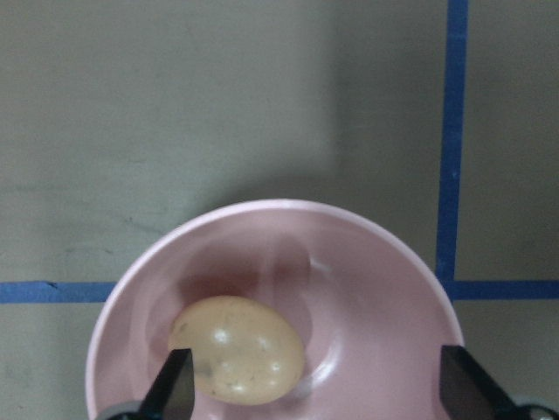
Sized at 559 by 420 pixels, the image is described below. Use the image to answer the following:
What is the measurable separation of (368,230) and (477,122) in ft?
0.316

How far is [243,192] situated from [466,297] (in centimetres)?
12.2

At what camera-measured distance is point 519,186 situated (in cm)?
19.6

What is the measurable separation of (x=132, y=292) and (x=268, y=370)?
0.208ft

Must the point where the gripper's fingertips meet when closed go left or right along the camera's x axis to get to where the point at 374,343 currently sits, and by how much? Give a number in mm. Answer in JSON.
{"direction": "right", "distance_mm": 29}

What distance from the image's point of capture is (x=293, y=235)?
17.8 centimetres

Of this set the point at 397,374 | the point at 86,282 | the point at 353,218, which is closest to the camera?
the point at 353,218

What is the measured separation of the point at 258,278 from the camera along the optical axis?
190 millimetres

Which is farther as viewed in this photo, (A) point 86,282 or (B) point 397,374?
(A) point 86,282

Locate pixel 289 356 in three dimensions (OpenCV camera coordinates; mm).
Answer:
(3, 61, 169)

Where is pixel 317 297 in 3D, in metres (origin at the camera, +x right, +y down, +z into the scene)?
(0.016, 0.042, 0.191)

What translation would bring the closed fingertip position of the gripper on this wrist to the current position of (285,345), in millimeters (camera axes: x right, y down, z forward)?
(-11, -2, 9)

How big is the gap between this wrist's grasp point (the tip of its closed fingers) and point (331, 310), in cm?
3.4

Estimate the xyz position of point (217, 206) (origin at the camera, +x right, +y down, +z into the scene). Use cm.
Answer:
(-3.1, -0.2, 19.1)

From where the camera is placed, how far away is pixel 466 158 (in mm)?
194

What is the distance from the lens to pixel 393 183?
19.4 centimetres

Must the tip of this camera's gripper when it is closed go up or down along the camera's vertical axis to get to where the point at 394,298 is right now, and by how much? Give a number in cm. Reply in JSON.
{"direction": "up", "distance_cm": 2.2}

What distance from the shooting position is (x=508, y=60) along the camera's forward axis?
0.622 ft

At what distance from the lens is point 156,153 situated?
18.8 cm

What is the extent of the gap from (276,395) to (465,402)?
7.6cm

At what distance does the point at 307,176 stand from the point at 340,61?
55mm

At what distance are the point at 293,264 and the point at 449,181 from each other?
0.085 m

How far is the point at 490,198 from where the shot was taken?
7.72 inches

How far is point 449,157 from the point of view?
7.61 inches

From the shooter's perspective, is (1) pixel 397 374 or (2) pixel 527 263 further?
(2) pixel 527 263

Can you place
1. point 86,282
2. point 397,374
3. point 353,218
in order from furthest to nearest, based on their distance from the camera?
1. point 86,282
2. point 397,374
3. point 353,218
